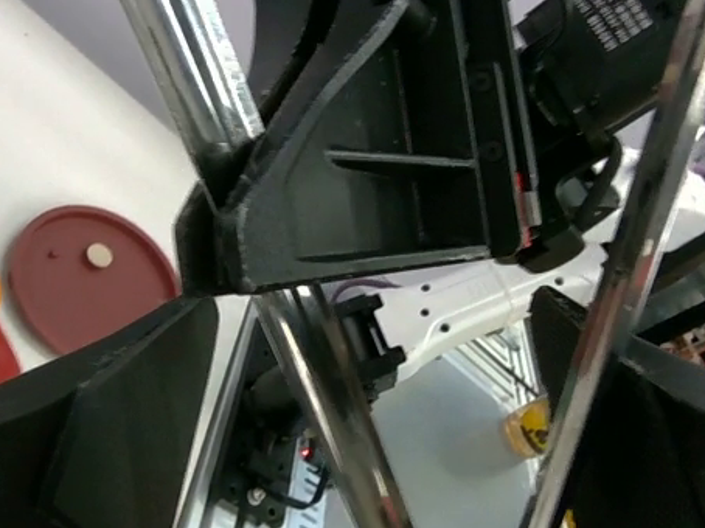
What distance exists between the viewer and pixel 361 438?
0.372 ft

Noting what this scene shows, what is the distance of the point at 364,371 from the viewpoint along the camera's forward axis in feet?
1.51

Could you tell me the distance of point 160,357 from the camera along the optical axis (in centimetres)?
11.8

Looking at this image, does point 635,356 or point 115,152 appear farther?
point 115,152

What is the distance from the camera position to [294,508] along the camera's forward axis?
514 mm

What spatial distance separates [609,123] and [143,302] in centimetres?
40.8

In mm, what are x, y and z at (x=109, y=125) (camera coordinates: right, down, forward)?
(-241, -138, 597)

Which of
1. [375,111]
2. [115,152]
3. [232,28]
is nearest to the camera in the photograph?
[375,111]

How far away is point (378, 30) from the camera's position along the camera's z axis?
0.12m

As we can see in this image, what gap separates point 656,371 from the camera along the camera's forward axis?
9.2 centimetres

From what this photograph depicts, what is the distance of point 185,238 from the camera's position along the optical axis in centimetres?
9.2

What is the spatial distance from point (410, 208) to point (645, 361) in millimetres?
66

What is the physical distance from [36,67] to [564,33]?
0.52 m

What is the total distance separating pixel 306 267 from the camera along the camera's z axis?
0.10 meters

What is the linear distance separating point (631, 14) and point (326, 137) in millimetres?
146

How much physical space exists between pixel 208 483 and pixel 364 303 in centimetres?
18.2

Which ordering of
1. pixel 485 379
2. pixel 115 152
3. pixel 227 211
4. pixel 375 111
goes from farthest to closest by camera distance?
pixel 485 379
pixel 115 152
pixel 375 111
pixel 227 211

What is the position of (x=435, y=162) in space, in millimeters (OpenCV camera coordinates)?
(19, -23, 137)

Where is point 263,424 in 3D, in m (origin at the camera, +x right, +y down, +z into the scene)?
(-0.076, 0.136, 0.526)

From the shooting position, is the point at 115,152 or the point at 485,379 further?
the point at 485,379

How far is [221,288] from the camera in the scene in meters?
0.09

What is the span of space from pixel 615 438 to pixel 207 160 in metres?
0.08
